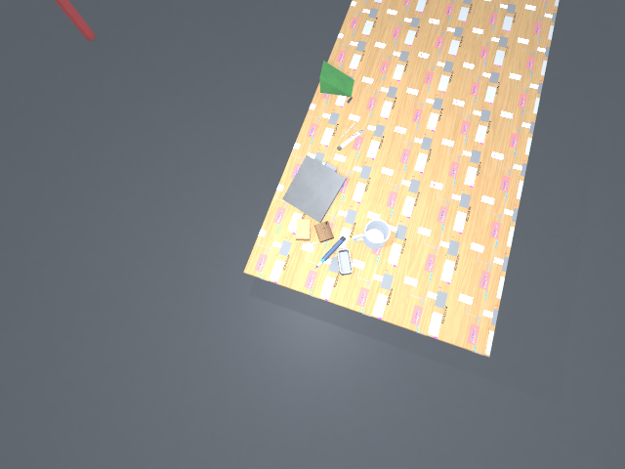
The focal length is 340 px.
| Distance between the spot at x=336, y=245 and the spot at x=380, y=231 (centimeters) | 16.4 cm |
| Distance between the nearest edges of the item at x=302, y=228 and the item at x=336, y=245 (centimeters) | 7.4 cm |
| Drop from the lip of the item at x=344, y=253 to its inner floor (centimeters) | 3.1 cm |
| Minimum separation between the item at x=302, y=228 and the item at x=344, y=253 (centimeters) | 10.5 cm |
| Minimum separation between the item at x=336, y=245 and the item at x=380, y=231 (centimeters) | 3.1 cm |
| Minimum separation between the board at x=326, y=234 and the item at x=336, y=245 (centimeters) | 1.8 cm |
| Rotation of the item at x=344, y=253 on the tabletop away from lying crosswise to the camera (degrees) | 82° |
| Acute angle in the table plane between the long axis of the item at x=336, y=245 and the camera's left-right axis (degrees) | 47° |
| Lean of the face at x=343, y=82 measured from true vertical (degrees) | 56° |
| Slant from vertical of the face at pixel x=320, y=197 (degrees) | 66° |
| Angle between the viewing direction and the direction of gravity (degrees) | 16° |
